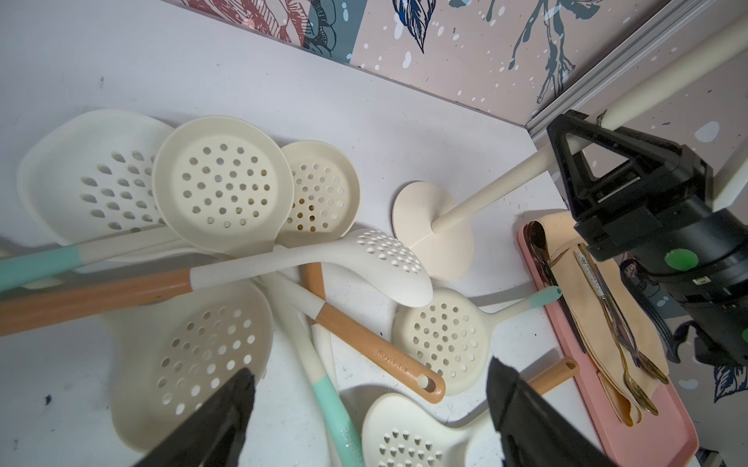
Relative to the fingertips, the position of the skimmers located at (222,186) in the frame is higher.
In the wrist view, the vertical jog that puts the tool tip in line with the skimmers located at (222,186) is 1.8 cm up.
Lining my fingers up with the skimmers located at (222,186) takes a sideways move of 12.5 cm to the left.
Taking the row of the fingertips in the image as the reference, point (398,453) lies below it.
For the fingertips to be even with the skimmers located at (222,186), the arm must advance 14.9 cm.
